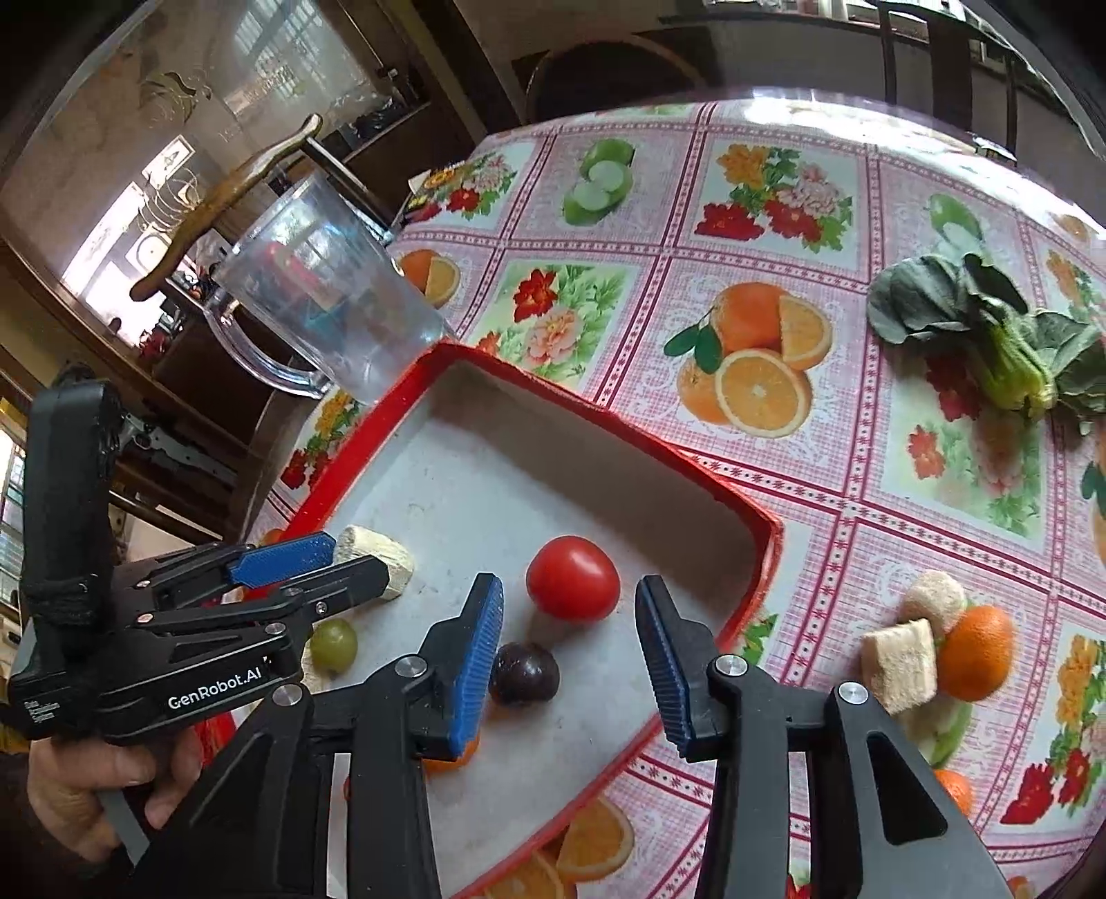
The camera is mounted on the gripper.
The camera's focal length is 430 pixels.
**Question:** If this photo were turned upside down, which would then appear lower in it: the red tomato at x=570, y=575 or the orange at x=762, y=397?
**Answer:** the orange

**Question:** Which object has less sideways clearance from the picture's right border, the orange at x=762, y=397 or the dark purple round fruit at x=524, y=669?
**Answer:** the orange

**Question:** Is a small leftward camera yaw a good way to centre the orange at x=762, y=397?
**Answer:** no

